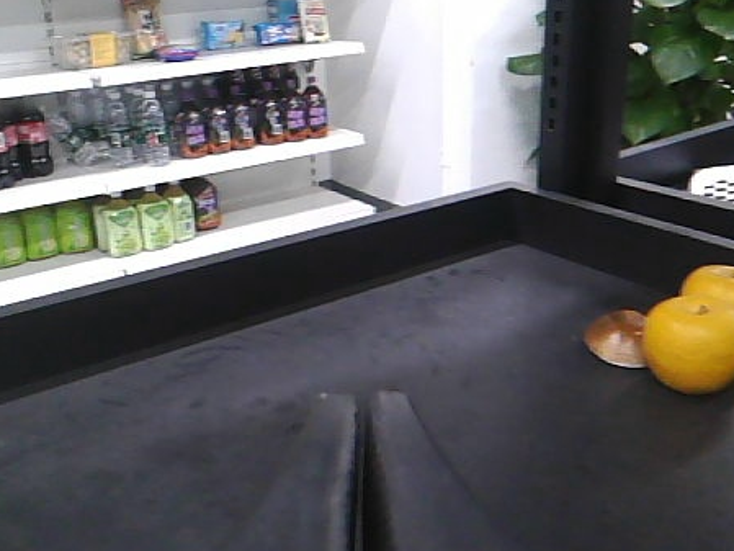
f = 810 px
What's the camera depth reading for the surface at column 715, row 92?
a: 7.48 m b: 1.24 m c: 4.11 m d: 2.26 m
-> d
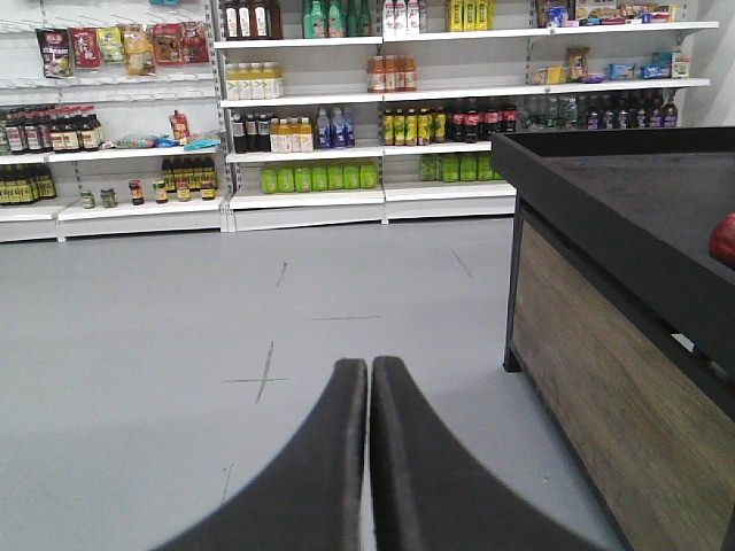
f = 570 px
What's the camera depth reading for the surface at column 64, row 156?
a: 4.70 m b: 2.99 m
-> b
